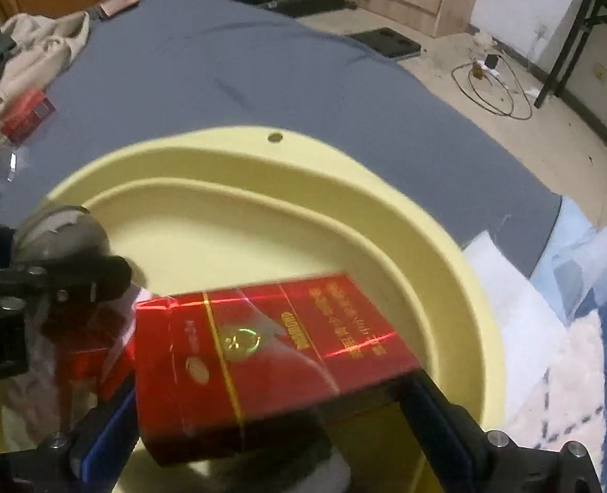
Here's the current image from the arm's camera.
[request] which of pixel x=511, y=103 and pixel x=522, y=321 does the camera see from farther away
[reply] Pixel x=511, y=103
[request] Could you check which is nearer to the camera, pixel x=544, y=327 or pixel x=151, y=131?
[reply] Pixel x=544, y=327
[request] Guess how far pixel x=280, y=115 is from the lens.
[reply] Approx. 21.3 cm
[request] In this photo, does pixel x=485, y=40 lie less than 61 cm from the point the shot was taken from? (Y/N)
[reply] N
